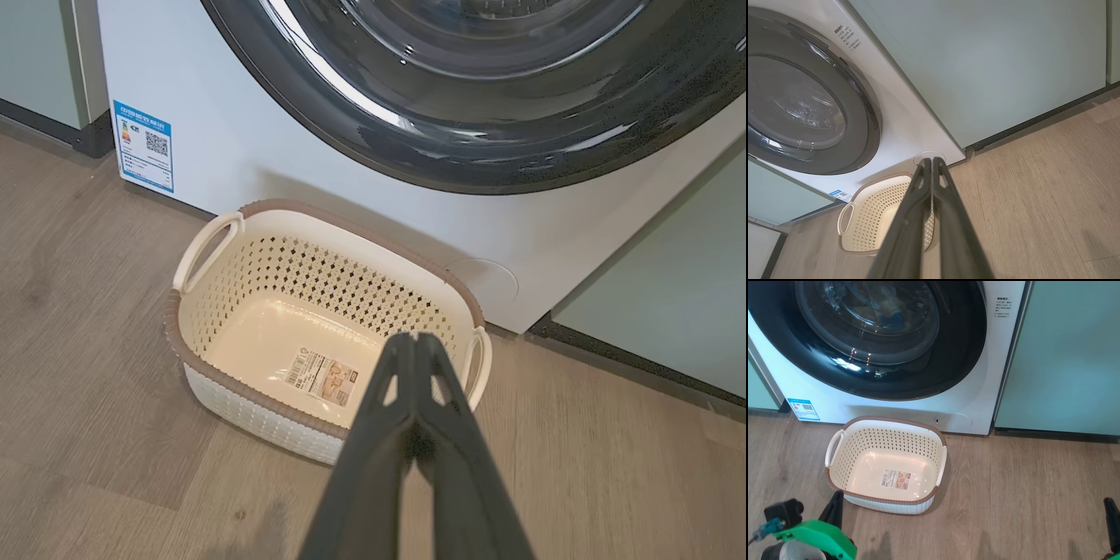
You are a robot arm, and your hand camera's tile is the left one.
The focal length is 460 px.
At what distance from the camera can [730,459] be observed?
69.5 cm

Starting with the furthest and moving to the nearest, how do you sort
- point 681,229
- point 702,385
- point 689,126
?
1. point 702,385
2. point 681,229
3. point 689,126

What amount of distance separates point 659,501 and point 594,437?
0.120 meters

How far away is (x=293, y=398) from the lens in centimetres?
54.0

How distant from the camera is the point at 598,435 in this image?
641 millimetres

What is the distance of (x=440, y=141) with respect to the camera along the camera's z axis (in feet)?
1.388

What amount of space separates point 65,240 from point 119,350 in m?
0.166

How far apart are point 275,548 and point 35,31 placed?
22.24 inches

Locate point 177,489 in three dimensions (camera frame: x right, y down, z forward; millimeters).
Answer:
(-186, 201, 461)

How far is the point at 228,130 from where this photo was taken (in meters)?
0.518

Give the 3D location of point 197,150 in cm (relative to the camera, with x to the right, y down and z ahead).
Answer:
(-19.8, -14.7, 55.0)

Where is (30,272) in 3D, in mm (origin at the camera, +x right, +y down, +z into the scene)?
(-383, -8, 551)

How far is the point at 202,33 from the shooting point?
44.2cm

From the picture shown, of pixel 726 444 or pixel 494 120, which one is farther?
pixel 726 444

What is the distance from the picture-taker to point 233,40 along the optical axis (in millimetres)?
405

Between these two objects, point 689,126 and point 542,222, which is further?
point 542,222

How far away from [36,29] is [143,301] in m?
0.297

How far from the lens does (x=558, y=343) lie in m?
0.724

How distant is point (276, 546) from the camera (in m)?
0.455

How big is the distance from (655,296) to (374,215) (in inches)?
14.28

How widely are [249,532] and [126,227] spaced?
401mm

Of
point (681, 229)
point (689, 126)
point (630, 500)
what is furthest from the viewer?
point (630, 500)
